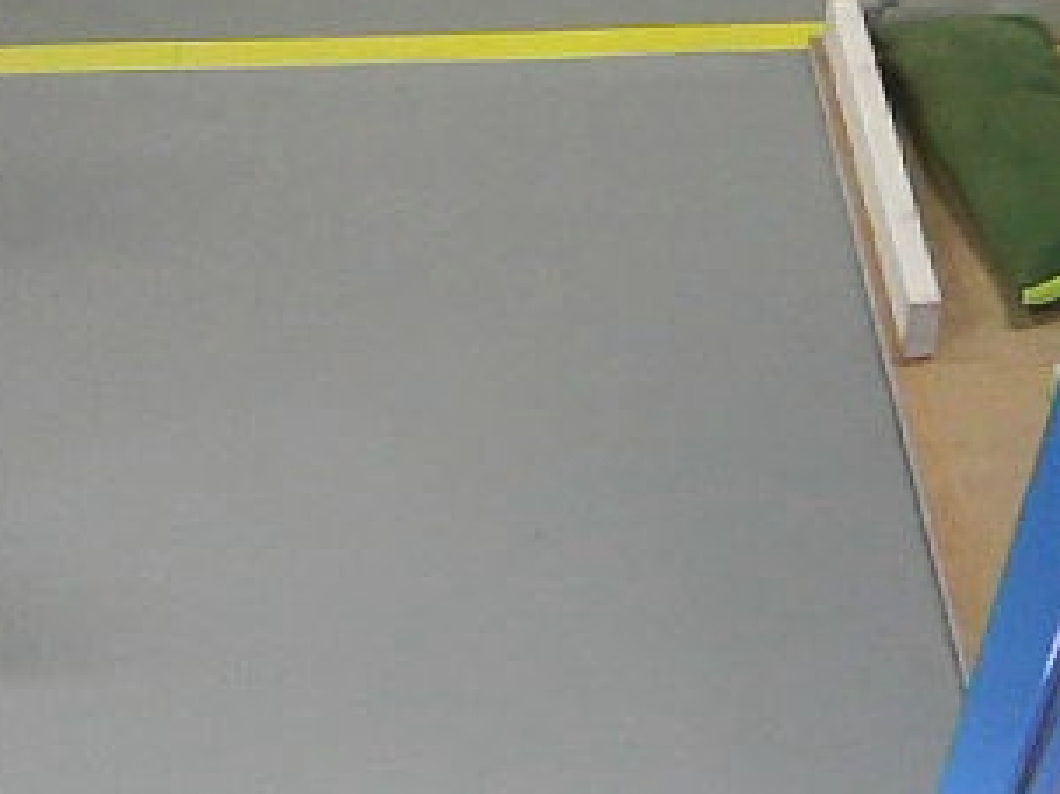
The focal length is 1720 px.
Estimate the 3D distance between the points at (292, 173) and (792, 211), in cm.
57.3
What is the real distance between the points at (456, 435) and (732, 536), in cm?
30.0
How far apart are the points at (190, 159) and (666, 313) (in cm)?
60.3
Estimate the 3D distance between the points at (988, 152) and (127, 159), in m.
0.987
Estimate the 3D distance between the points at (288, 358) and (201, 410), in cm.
10.5
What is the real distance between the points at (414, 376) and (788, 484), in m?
0.407
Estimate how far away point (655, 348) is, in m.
1.789
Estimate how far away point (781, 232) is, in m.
1.902
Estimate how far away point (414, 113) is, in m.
2.052
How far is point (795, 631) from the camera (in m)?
1.564
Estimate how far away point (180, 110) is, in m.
2.032
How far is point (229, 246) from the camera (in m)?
1.893
